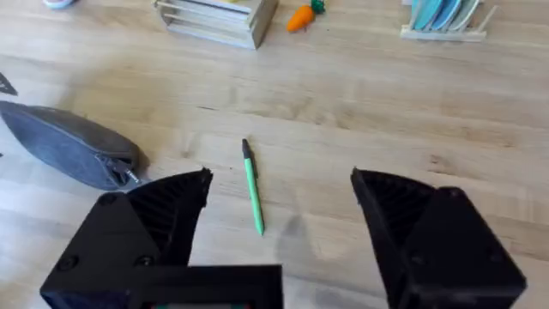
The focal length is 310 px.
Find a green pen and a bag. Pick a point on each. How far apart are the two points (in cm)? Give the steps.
Green pen: pixel (249, 155), depth ~ 47.7 cm
Bag: pixel (77, 146), depth ~ 43.9 cm
Difference across the image ~ 23.7 cm
Depth difference = 47.7 - 43.9 = 3.8 cm
Total distance = sqrt(difference across the image**2 + depth difference**2) = sqrt(23.7**2 + 3.8**2) = 24.0 cm
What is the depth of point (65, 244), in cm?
48.6
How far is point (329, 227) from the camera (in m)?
0.443
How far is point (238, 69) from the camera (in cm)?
53.9
